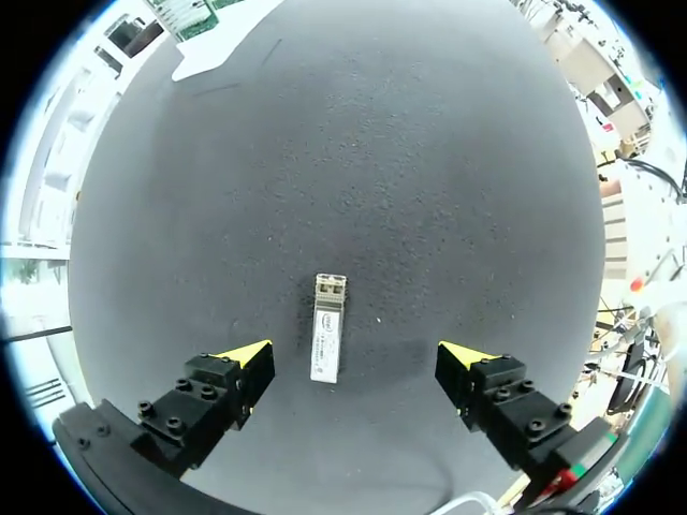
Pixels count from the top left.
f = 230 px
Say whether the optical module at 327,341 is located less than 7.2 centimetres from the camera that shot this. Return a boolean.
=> false
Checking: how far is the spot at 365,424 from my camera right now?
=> 10.5 centimetres
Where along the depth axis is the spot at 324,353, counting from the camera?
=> 10.4 centimetres
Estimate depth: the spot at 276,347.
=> 10.9 centimetres
